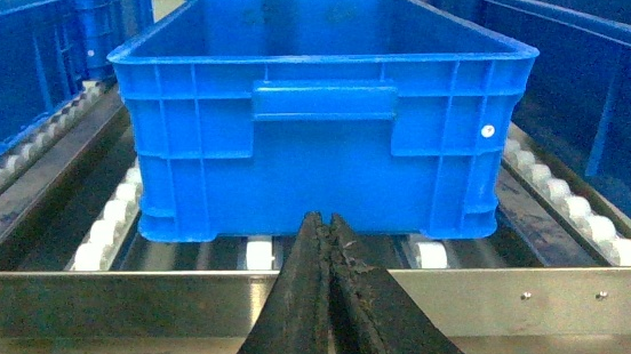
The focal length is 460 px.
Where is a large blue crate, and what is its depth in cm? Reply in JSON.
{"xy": [279, 104], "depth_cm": 32.4}
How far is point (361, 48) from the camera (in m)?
0.744
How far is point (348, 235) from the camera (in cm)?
9.1
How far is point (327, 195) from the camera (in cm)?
37.6
